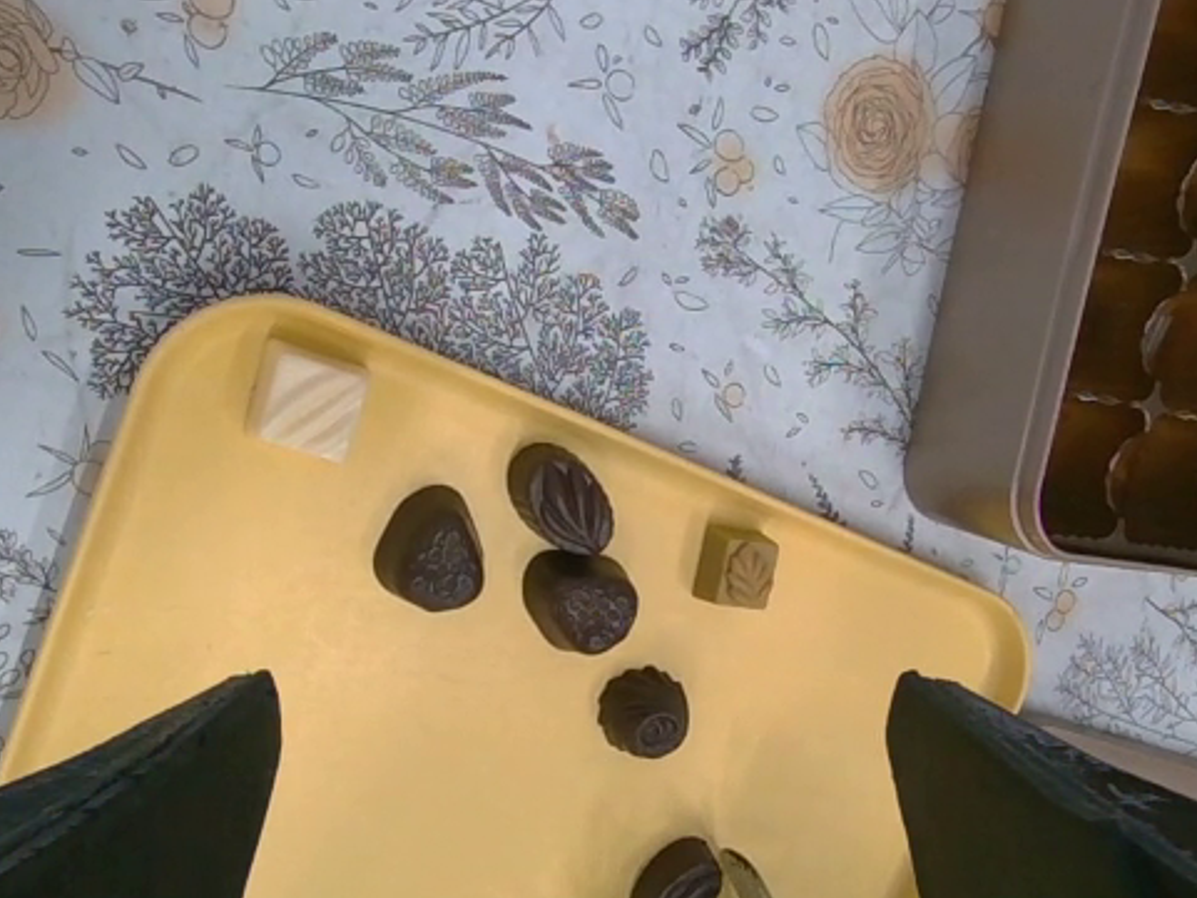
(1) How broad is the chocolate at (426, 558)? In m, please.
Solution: ~0.03 m.
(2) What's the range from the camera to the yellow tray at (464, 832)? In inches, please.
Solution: ~13 in.
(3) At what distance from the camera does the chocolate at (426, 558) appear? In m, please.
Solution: ~0.29 m.
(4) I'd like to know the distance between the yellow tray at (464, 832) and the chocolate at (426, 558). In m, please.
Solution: ~0.09 m.
